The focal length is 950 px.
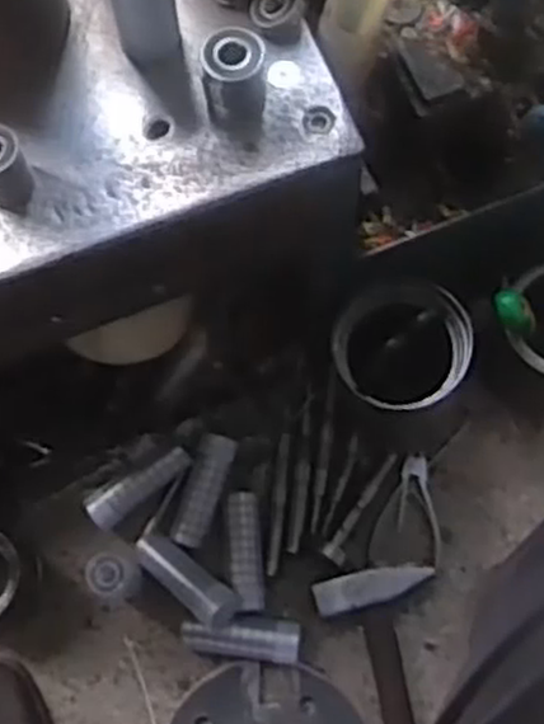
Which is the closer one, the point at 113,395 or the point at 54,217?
the point at 54,217

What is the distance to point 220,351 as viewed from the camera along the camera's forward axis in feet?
3.073

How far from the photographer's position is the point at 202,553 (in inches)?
36.99

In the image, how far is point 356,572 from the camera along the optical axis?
3.051 feet

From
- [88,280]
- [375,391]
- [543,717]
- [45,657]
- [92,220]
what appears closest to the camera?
[543,717]

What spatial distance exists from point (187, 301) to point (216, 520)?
0.704 ft

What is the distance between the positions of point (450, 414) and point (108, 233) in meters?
0.506

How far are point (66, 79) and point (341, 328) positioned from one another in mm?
338

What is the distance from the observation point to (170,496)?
3.146 feet

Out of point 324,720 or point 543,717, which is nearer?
point 543,717

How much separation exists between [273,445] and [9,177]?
474 millimetres

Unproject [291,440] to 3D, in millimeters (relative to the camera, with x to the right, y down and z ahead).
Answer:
(20, 78, 979)

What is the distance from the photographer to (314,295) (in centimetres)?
79.1

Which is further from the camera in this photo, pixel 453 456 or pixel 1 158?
pixel 453 456

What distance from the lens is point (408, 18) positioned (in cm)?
71.8

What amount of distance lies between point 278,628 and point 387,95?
1.621ft

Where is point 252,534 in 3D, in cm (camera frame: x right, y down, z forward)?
(-1.9, 16.5, 94.0)

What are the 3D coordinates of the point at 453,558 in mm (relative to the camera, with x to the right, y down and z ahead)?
(176, 190, 953)

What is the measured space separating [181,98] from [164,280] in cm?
13.0

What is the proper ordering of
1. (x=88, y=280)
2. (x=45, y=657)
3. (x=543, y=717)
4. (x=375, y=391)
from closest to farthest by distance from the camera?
(x=543, y=717), (x=88, y=280), (x=375, y=391), (x=45, y=657)

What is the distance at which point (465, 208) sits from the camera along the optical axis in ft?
2.590

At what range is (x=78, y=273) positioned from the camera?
0.645 metres

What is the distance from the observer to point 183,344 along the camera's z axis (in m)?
0.930
